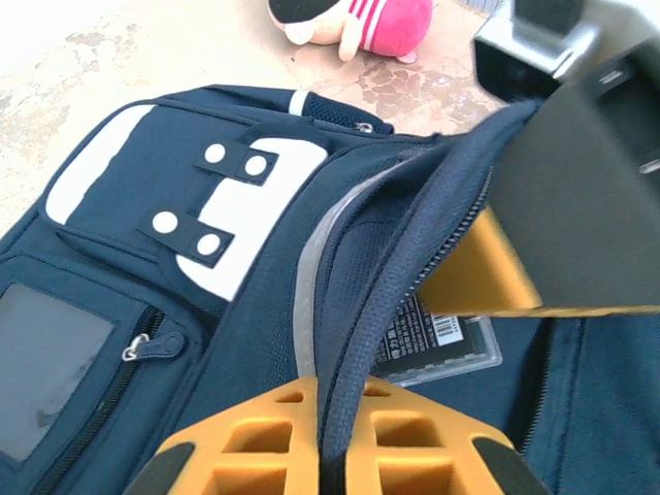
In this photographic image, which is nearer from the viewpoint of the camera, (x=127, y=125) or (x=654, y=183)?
(x=654, y=183)

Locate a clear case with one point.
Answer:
(446, 349)

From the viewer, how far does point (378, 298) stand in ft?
0.219

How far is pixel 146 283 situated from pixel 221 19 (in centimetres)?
39.7

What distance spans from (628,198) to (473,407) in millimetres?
109

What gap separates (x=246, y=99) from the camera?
1.046 feet

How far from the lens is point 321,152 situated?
25.5 centimetres

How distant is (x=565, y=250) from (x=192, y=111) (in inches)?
10.85

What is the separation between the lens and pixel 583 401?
16.6 centimetres

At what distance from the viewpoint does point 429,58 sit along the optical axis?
17.98 inches

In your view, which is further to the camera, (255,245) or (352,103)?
(352,103)

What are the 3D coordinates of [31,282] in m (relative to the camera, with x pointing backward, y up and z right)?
(-0.248, -0.023, -0.184)

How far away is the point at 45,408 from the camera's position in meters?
0.210

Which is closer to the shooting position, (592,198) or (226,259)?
(592,198)

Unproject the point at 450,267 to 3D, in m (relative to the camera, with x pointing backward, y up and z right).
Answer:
(-0.117, -0.007, 0.036)

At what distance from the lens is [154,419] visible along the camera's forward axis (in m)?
0.202

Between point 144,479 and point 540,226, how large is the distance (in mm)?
96

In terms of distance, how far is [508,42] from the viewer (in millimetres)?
151
